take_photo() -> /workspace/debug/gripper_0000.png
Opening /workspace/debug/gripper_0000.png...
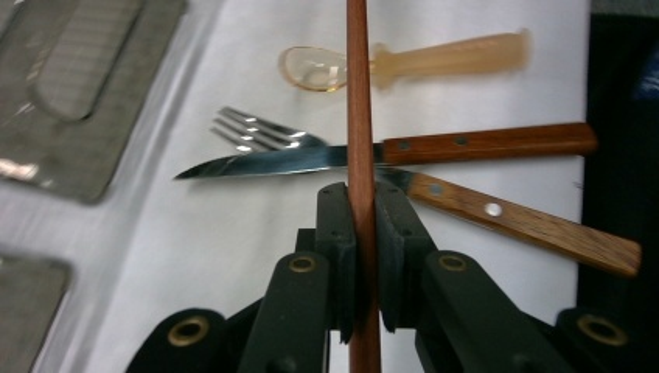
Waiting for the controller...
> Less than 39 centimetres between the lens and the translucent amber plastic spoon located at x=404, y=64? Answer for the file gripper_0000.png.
Yes
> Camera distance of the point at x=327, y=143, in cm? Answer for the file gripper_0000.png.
18
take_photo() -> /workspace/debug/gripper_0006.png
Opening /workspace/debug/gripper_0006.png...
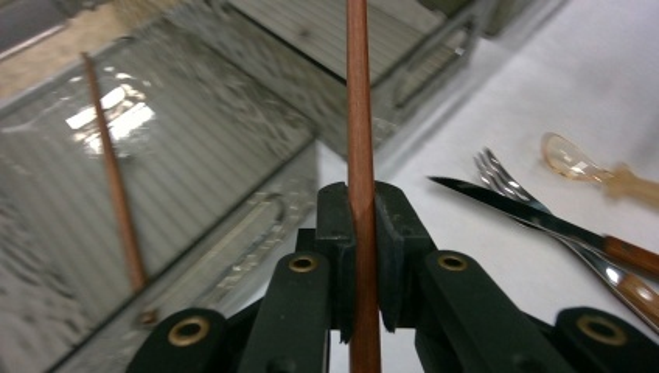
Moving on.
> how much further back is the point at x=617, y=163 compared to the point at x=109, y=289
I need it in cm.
3
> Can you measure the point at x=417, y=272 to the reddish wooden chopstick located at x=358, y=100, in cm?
6
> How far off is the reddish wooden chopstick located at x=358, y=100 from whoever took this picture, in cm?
11
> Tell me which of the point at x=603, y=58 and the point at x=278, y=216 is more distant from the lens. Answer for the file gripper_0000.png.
point at x=603, y=58
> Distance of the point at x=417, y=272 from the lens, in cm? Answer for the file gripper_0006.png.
7
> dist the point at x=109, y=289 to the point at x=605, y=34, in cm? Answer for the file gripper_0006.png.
44
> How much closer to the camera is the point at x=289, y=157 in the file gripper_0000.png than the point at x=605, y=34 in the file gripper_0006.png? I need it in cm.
13
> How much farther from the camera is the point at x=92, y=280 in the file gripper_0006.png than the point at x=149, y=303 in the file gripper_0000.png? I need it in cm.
4
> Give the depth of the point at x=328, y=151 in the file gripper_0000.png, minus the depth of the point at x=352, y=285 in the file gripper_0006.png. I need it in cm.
9
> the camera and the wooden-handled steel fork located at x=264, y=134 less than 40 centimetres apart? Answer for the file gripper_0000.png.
Yes
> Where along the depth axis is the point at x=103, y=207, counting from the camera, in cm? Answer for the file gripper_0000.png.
19
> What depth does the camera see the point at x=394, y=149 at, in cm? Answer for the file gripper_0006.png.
25
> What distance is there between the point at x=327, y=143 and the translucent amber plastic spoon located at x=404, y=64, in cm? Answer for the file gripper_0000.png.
6
